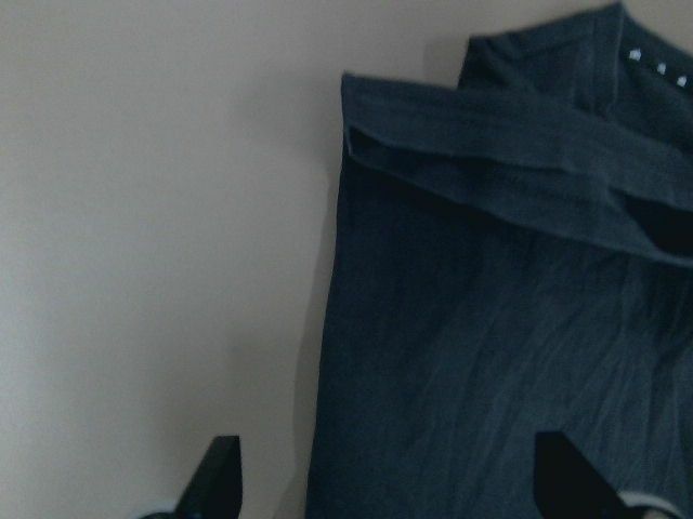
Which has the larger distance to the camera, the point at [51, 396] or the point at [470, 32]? The more distant is the point at [470, 32].
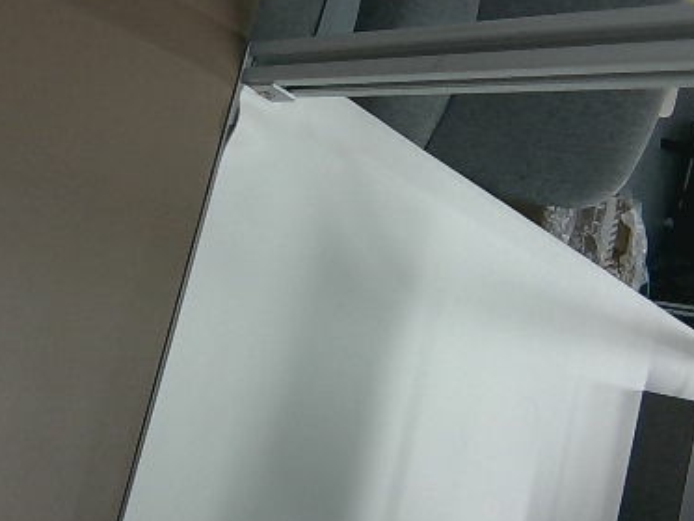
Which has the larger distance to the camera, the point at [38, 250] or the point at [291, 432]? The more distant is the point at [291, 432].
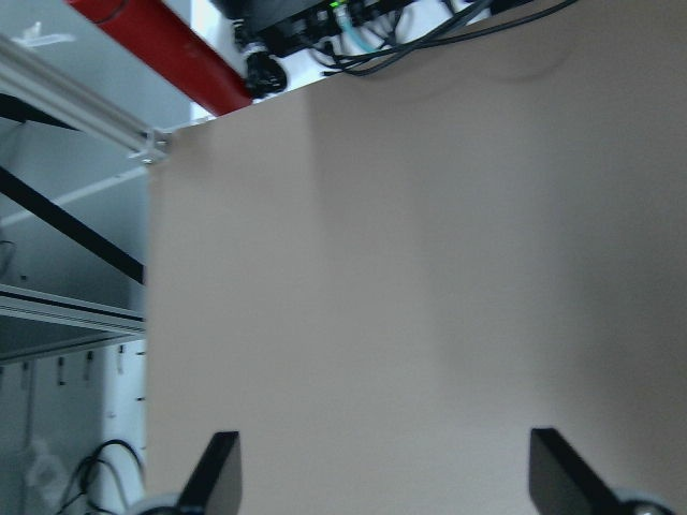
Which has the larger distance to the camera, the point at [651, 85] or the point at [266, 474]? The more distant is the point at [266, 474].
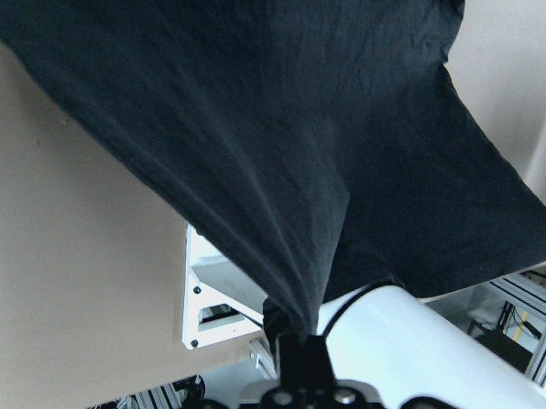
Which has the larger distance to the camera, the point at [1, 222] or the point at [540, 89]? The more distant is the point at [540, 89].
